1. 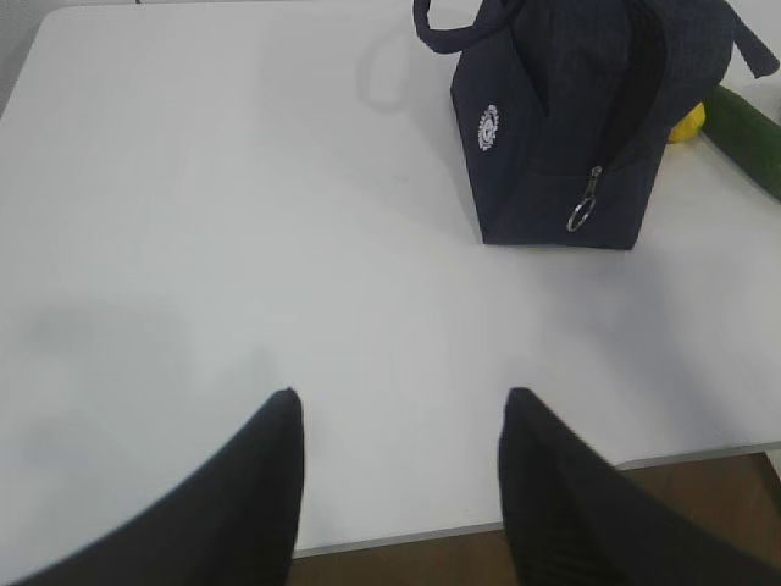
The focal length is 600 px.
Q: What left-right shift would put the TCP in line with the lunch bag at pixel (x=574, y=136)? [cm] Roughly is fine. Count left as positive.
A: -11
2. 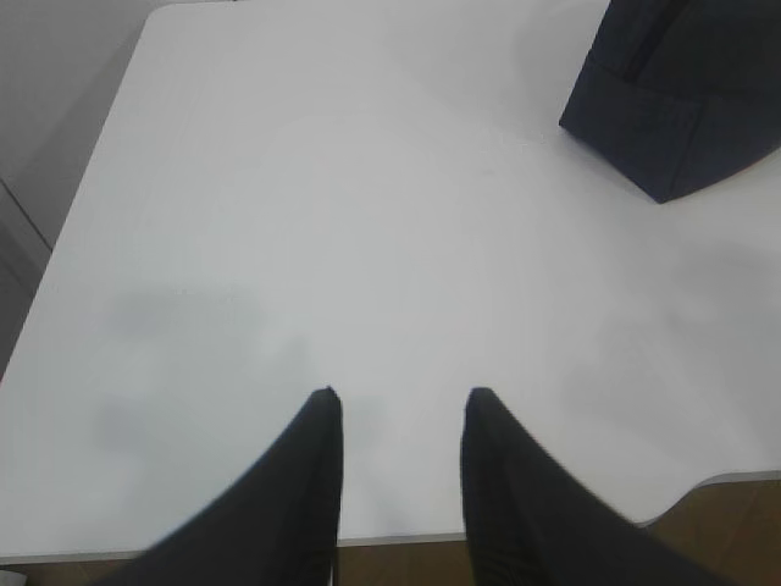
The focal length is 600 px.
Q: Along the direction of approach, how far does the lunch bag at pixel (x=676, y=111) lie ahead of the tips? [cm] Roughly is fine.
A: 35
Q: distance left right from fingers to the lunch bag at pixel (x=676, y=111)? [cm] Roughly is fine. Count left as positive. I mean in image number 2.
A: -20
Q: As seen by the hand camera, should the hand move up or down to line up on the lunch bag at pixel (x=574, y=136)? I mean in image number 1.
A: up
